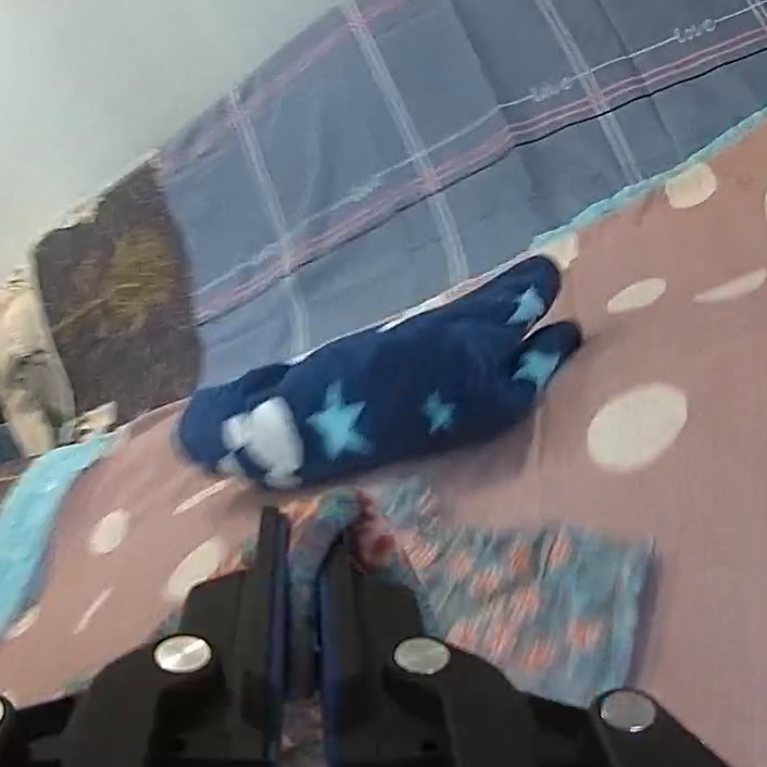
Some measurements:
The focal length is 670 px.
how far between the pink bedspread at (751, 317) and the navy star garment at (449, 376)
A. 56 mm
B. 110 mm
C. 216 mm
C. 216 mm
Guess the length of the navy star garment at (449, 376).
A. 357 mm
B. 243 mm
A. 357 mm
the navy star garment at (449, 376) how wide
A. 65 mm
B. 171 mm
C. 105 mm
C. 105 mm
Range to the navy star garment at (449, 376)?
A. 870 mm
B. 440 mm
B. 440 mm
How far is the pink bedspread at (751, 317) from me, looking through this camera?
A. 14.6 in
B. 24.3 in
A. 14.6 in
